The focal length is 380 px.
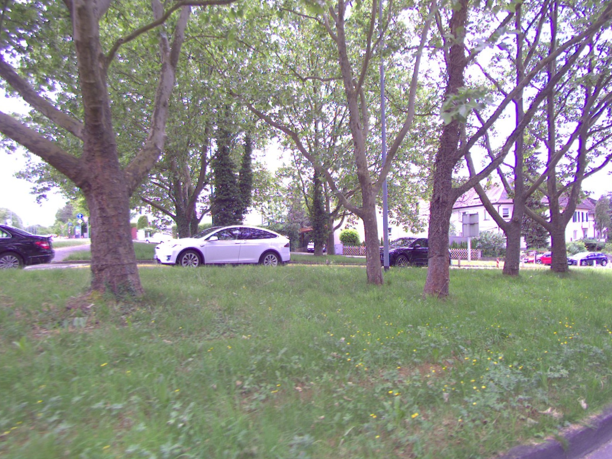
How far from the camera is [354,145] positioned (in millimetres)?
10736

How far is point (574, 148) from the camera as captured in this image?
16.6 m

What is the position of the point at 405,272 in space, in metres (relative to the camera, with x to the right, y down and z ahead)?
(3.22, 1.34, 12.46)

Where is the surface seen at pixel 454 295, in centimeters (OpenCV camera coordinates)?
(309, 133, 804)

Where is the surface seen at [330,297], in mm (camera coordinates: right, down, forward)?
(491, 1370, 7963)

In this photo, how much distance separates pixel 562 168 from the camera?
1772 centimetres

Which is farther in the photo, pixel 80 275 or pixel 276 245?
pixel 276 245

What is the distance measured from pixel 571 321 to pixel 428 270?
2.91 m

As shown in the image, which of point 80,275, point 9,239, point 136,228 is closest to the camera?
point 80,275

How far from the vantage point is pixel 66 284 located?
23.7 ft

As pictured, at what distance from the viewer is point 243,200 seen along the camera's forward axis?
29370 mm

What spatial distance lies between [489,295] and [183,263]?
308 inches

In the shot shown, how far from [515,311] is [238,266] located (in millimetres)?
7202

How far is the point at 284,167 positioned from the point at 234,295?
2784cm

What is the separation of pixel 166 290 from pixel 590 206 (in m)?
68.0

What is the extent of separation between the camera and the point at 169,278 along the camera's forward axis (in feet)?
28.2

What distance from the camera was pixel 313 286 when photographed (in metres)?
9.32

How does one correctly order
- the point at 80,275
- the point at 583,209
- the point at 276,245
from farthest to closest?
the point at 583,209
the point at 276,245
the point at 80,275

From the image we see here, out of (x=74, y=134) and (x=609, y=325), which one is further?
(x=74, y=134)

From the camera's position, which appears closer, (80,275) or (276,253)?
(80,275)

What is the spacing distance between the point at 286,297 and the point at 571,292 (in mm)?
6747

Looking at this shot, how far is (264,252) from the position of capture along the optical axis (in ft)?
46.2

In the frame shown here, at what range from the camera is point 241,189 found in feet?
98.5
